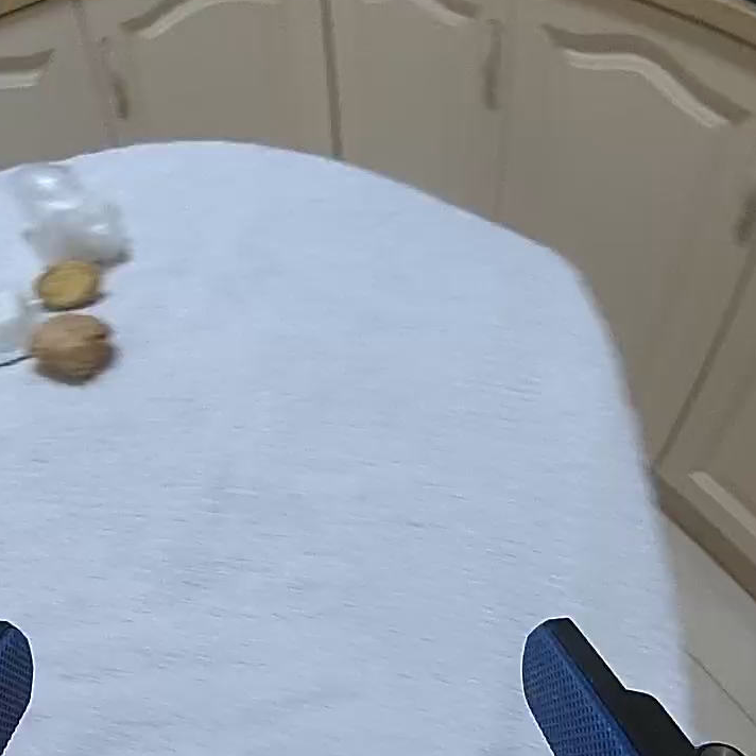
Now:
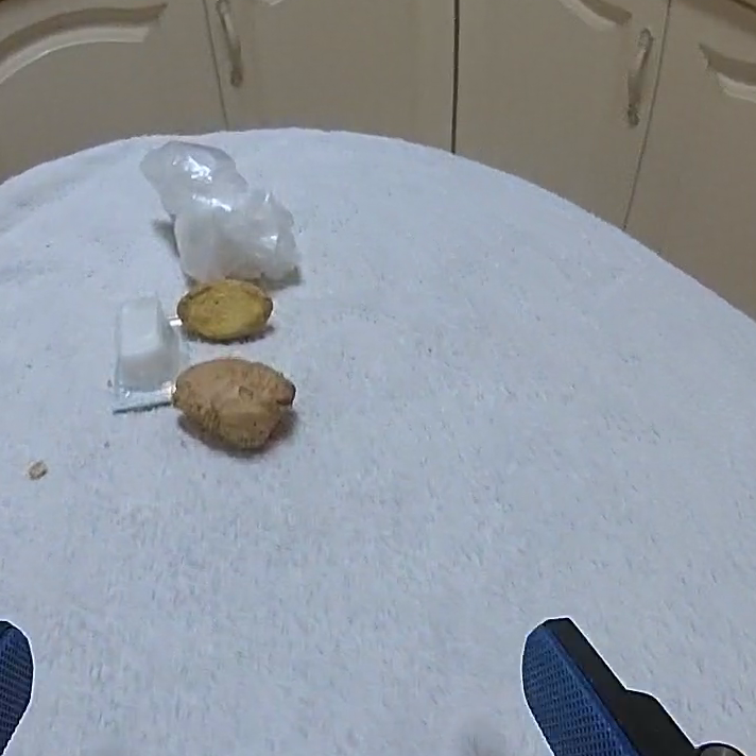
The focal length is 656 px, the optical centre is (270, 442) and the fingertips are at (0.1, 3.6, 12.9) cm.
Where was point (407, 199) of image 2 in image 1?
[221, 186]
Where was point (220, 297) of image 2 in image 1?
[62, 275]
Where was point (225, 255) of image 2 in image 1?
[68, 245]
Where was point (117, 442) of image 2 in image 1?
out of view
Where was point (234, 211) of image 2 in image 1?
[72, 210]
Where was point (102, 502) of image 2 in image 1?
out of view
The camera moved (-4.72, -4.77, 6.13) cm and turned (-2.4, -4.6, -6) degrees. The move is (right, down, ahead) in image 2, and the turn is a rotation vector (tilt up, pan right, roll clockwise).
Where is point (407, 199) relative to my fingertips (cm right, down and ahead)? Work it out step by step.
Same point in image 1: (221, 186)
Lens distortion: too large to triangulate
Depth ≈ 28.9 cm
Right of the camera ≈ 6.4 cm
Down from the camera ≈ -11.5 cm
From the fingertips = (right, down, depth) - fingertips = (6.4, -11.5, 28.9) - (0.1, 3.6, 12.9) = (6.3, -15.1, 16.0) cm
Between the fingers? no
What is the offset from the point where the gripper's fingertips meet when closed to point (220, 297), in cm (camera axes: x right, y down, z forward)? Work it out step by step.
Same point in image 1: (62, 275)
Lens distortion: too large to triangulate
Depth ≈ 23.9 cm
Right of the camera = (x - centre x) * depth / focal length = (220 - 270) * 23.9 / 656 = -1.8 cm
Down from the camera = (y - centre y) * depth / focal length = (297 - 442) * 23.9 / 656 = -5.3 cm
From the fingertips = (right, down, depth) - fingertips = (-1.8, -5.3, 23.9) - (0.1, 3.6, 12.9) = (-1.9, -8.9, 11.0) cm
Between the fingers? no
